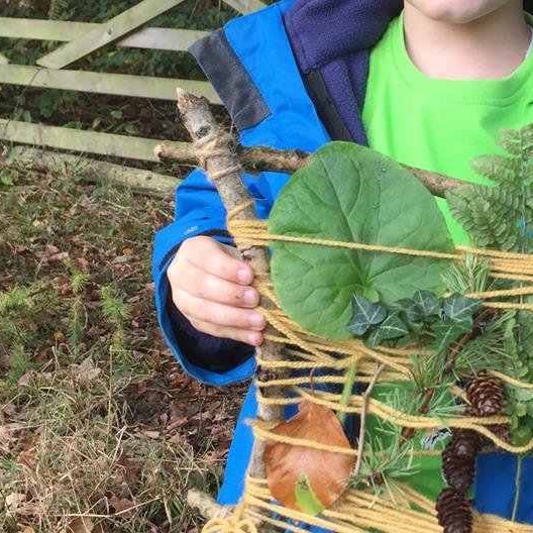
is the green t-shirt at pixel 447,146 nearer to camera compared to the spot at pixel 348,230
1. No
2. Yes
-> 1
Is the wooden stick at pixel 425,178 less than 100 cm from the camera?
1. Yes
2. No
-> 1
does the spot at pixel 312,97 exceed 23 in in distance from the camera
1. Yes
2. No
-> 1
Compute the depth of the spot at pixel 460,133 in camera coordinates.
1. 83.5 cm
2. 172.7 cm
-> 1
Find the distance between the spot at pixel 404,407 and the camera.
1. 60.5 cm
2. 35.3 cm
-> 1
